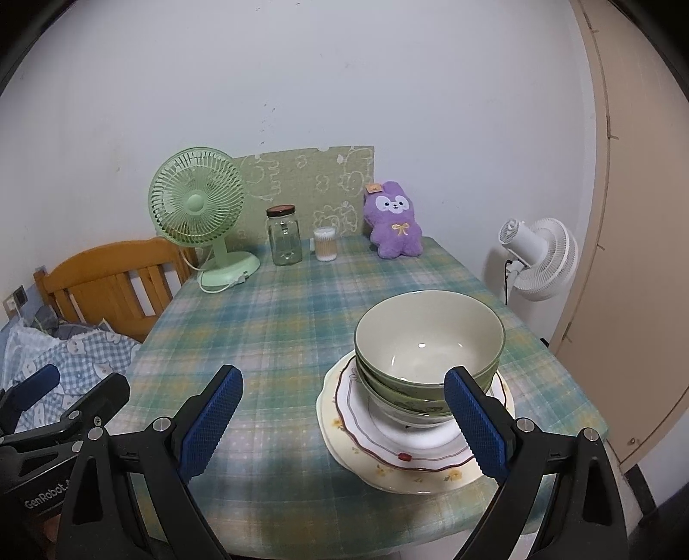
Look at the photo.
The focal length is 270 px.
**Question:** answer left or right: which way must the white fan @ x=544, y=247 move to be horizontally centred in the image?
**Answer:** Left.

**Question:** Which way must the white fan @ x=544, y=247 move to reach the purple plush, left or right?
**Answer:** Left.

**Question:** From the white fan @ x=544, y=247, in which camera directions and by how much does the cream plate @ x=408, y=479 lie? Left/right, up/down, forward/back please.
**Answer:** Left 22.4 in / down 11.7 in / back 18.2 in.

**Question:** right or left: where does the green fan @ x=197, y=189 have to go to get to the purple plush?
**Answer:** Right.

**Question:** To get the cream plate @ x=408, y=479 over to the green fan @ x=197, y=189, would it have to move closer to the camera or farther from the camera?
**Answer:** Farther.

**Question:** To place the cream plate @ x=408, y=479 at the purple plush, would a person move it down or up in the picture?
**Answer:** Up.

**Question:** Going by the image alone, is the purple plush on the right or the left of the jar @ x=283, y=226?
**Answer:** Right.

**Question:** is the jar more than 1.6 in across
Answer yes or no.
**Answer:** Yes.

